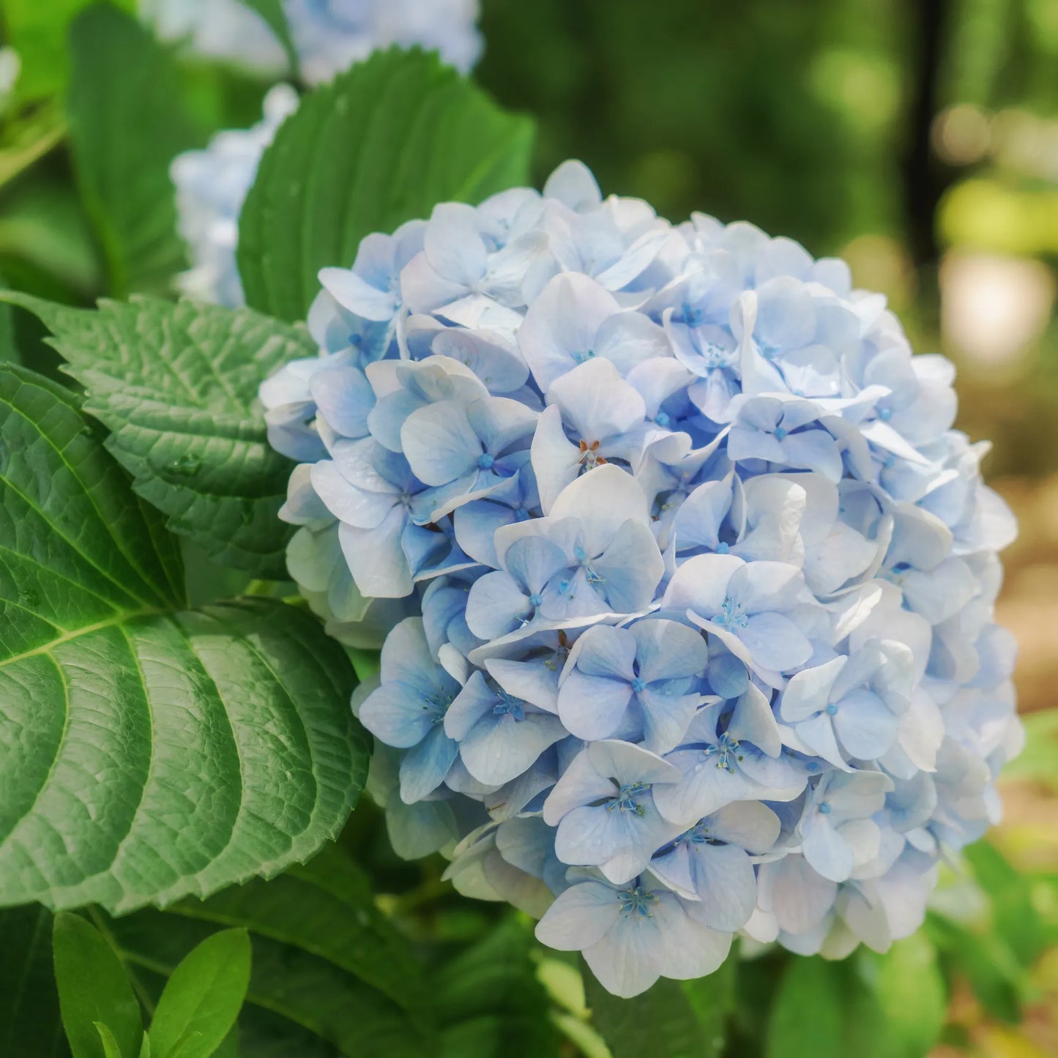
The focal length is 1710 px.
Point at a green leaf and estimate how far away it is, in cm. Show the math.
Location: (370, 169)
Opposite edges: (238, 258), (484, 93)
Apparent size = sqrt((484 - 238)**2 + (258 - 93)**2) = 296 px
Actual size ~ 6.5 cm
Distance = focal length * actual size / apparent size = 1710 * 6.5 / 296 = 37.6 cm
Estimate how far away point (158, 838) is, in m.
0.268
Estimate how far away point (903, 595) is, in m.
0.305
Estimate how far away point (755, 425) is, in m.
0.291
